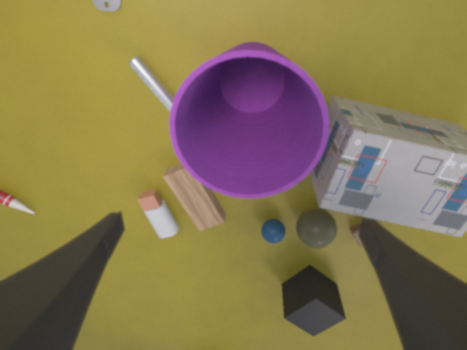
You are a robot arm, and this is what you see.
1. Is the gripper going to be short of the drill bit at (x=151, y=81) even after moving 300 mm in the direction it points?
No
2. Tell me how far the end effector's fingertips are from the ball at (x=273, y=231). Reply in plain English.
Straight-line range from the fingertips to the ball at (x=273, y=231): 21.7 cm.
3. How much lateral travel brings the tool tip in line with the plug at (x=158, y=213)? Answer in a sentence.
The TCP must translate sideways to align with the plug at (x=158, y=213), by 8.5 cm left.
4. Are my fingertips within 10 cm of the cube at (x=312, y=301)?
No
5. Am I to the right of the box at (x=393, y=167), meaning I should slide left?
No
